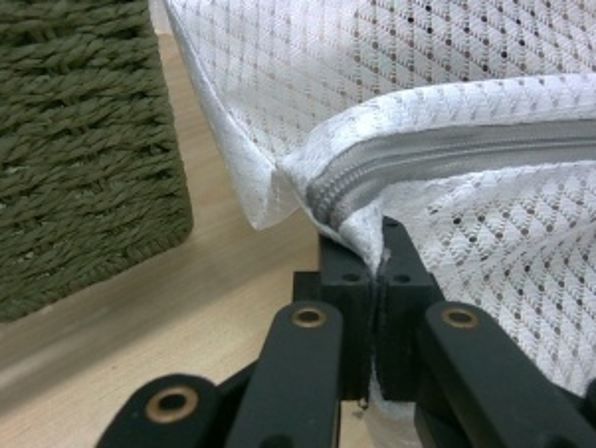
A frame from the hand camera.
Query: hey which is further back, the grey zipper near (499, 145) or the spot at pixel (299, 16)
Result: The spot at pixel (299, 16).
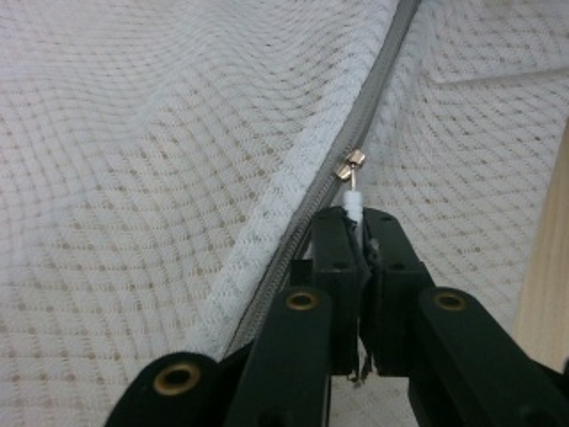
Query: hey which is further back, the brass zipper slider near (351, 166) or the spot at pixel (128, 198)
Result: The spot at pixel (128, 198).
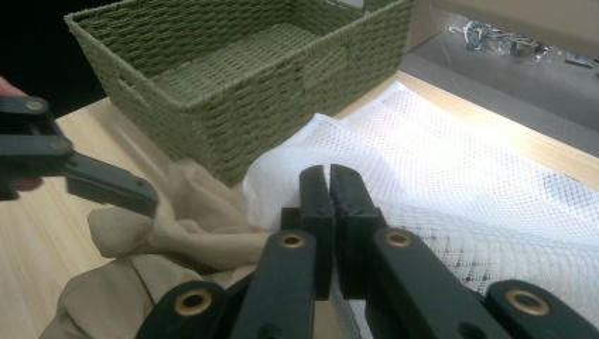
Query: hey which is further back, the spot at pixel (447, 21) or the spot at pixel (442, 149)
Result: The spot at pixel (447, 21).
